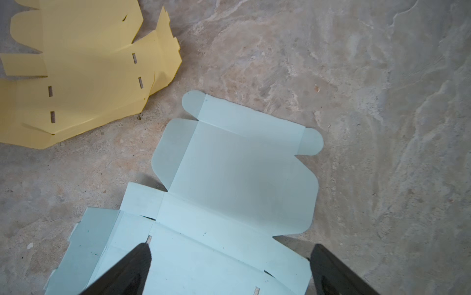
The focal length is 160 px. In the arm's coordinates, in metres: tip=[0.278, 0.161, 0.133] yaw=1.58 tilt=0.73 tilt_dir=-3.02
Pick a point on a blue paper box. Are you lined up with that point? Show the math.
Blue paper box: pixel (229, 179)
Spot straight below the gripper: (234, 226)
Offset right in the image ≈ -0.005 m
Offset up in the image ≈ 0.057 m
Image right, in the arm's axes = (cos(yaw), sin(yaw)) = (cos(1.58), sin(1.58)) = (-0.009, 1.000)
Image up, in the arm's axes = (-sin(yaw), cos(yaw)) = (-1.000, -0.009)
Move = offset right × image right + offset up × image up = -0.005 × (-0.009, 1.000) + 0.057 × (-1.000, -0.009) = (-0.057, -0.006) m
Target = tip + move = (0.278, 0.161) + (-0.057, -0.006) = (0.221, 0.155) m
Length of the move = √((-0.057)² + (-0.006)²) = 0.057 m
Lined up (within 0.02 m)? 0.057 ≥ 0.02, so no
